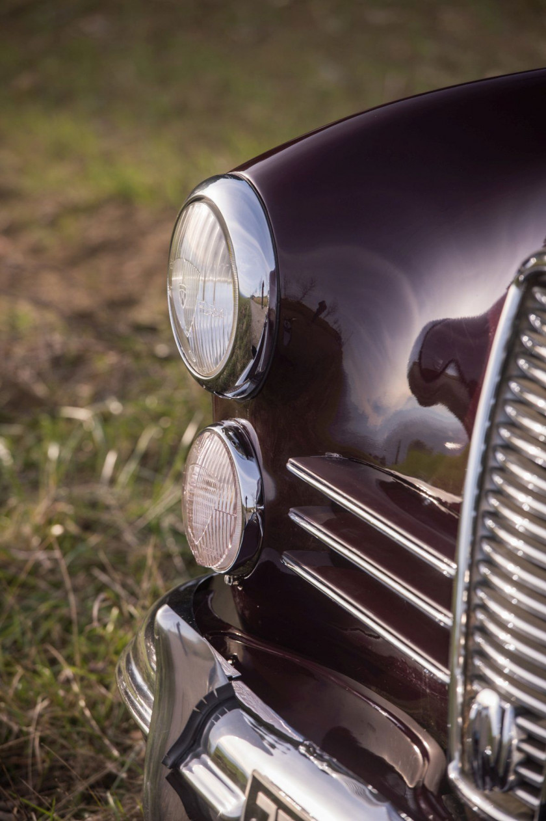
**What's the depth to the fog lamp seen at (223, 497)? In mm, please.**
The camera is 1220mm from the fog lamp seen at (223, 497).

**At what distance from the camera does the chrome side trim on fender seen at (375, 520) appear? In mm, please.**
Approximately 1055mm.

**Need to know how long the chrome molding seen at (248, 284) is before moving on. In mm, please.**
It's 210mm long.

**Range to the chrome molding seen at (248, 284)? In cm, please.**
About 115.4cm.

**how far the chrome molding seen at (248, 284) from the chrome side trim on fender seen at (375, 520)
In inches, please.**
Just about 10.2in.

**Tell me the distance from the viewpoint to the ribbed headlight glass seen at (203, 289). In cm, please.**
120.1cm, roughly.

